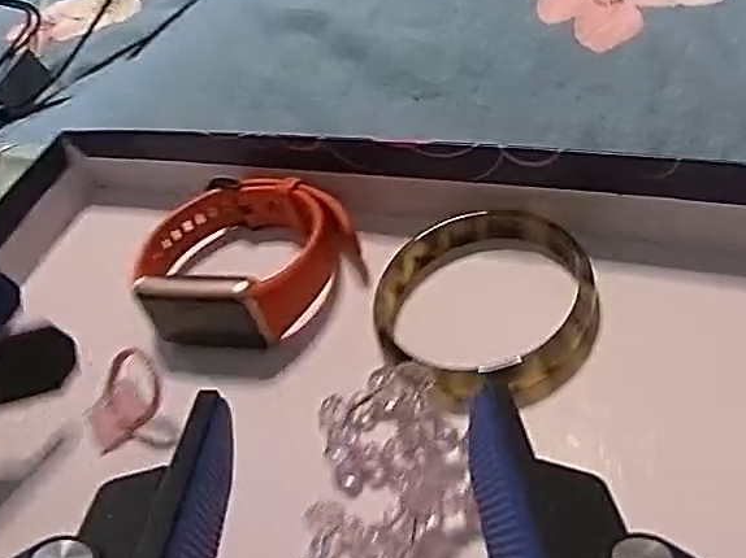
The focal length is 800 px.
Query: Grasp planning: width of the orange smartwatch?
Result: 7 cm
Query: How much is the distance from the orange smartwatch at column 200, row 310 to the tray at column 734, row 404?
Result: 15 cm
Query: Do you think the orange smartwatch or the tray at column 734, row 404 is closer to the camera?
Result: The tray
